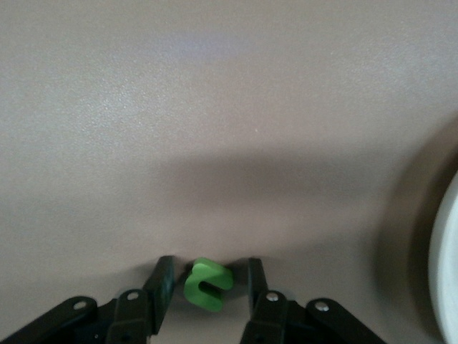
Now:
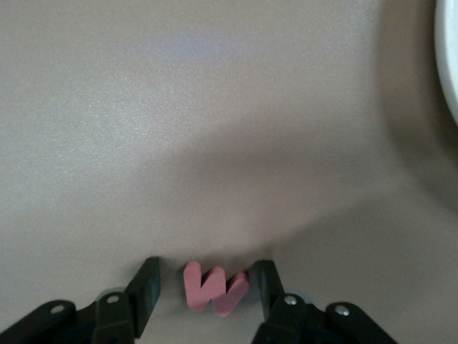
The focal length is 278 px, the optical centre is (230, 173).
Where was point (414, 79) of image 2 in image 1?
[410, 251]
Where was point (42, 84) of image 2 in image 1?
[77, 169]
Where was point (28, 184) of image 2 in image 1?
[36, 255]
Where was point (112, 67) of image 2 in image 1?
[147, 172]
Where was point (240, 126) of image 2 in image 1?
[250, 253]
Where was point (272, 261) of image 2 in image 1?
on the gripper
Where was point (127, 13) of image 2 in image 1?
[174, 128]
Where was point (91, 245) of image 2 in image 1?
hidden
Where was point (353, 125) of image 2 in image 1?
[349, 275]
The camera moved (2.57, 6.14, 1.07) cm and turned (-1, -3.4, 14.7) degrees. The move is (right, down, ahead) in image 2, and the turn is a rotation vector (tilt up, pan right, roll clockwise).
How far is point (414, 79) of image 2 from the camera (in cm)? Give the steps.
Same point in image 1: (410, 251)
Lens distortion: small
Corrected for the turn = (410, 251) rotated by (1, 3.4, -14.7) degrees = (448, 197)
Shift in y = 197 − 79 = 118 px
Pixels from centre = 197 − 173 = 24 px
Depth = (focal length × move down − pixels from centre × move ahead) ÷ shift = (278 × 6.14 − 24 × 1.07) ÷ 118 = (1706.92 − 25.68) ÷ 118 = 1681.24 ÷ 118 = 14.2 cm
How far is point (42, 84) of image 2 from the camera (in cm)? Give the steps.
Same point in image 1: (77, 169)
Lens distortion: small
Corrected for the turn = (77, 169) rotated by (1, 3.4, -14.7) degrees = (101, 200)
Shift in y = 200 − 84 = 116 px
Pixels from centre = 200 − 173 = 27 px
Depth = (focal length × move down − pixels from centre × move ahead) ÷ shift = (278 × 6.14 − 27 × 1.07) ÷ 116 = (1706.92 − 28.89) ÷ 116 = 1678.03 ÷ 116 = 14.5 cm
